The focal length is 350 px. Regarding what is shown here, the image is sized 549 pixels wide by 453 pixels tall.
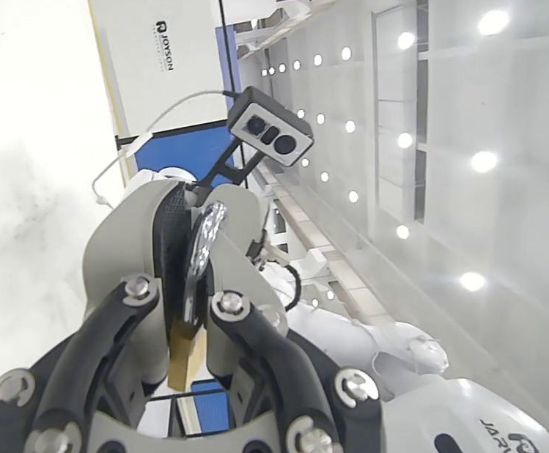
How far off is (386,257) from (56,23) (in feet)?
20.646

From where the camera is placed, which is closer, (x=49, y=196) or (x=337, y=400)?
(x=337, y=400)

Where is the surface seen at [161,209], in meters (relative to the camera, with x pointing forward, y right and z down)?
(0.104, -0.034, -0.005)

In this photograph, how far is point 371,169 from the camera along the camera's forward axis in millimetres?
6008

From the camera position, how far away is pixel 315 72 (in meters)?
6.591

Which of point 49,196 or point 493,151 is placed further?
point 493,151

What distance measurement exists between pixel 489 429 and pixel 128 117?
10.331 ft

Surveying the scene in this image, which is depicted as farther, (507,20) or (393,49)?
(393,49)

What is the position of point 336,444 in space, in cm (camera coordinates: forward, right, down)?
(6.7, 1.1, 3.9)

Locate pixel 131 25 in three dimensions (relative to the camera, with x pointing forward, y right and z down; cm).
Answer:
(264.3, -115.0, -167.1)

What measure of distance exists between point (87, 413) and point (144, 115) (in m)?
3.243

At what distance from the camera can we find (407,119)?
5252 millimetres

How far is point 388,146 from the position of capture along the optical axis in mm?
5665

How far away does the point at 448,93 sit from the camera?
185.46 inches

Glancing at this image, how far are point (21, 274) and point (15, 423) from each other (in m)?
0.284

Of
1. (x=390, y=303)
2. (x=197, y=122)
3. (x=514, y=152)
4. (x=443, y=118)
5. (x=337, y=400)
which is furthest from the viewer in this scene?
(x=390, y=303)

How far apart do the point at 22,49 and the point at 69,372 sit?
0.402 m

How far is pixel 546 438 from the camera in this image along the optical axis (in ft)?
1.553

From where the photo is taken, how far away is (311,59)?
21.439 feet

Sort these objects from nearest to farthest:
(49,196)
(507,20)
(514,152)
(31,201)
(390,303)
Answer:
1. (31,201)
2. (49,196)
3. (507,20)
4. (514,152)
5. (390,303)

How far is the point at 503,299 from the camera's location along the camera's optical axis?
4.839 metres

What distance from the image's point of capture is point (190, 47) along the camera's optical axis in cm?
279.5

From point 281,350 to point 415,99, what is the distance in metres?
5.611
